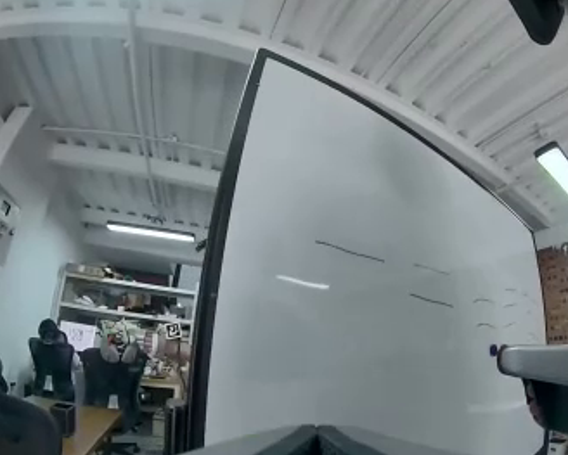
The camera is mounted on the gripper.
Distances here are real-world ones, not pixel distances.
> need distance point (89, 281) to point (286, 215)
4329 mm.
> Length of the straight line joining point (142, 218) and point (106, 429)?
3730 mm.
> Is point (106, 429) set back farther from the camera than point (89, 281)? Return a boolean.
False
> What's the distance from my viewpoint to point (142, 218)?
4156 mm.
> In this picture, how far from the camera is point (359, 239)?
404 mm.
